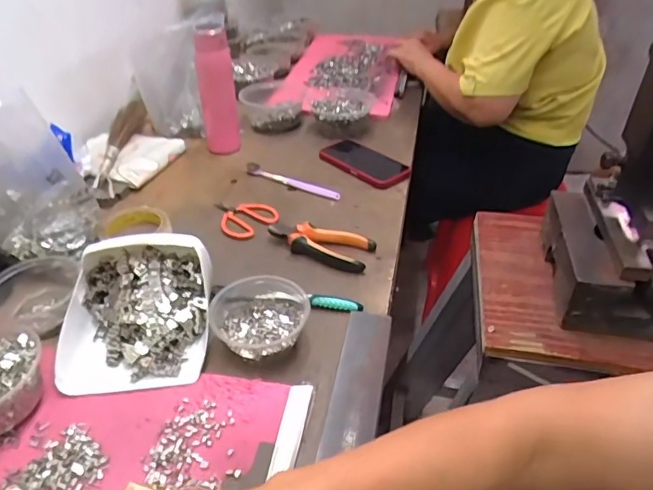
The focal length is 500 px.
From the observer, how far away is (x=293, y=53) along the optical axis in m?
1.460

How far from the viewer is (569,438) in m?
0.355

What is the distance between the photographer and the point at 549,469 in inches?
14.28

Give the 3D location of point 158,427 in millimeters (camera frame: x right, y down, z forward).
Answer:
(-159, 173, 476)

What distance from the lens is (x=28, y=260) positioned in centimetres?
61.5

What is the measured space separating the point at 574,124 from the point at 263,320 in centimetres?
92.1

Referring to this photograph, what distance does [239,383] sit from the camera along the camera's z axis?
0.514 m

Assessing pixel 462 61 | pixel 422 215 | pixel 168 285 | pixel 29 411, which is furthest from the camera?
pixel 422 215

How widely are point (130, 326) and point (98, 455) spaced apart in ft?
0.444

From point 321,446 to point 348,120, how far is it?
65.8cm

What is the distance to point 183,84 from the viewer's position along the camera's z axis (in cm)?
97.6

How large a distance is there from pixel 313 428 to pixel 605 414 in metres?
0.257

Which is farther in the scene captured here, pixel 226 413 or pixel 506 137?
pixel 506 137

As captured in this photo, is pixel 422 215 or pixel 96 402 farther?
pixel 422 215

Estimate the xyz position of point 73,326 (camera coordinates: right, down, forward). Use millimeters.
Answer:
(-280, 90, 555)

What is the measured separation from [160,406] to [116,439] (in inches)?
1.84

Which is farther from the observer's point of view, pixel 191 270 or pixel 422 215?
pixel 422 215

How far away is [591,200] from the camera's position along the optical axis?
712 millimetres

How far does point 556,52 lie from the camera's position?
1026 mm

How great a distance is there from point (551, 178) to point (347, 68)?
57.4 cm

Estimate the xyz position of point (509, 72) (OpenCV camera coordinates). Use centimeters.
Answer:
(37.1, -35.0, 101.8)

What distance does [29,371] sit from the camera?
1.534ft

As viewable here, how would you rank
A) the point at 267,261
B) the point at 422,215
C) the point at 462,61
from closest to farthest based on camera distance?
the point at 267,261, the point at 462,61, the point at 422,215
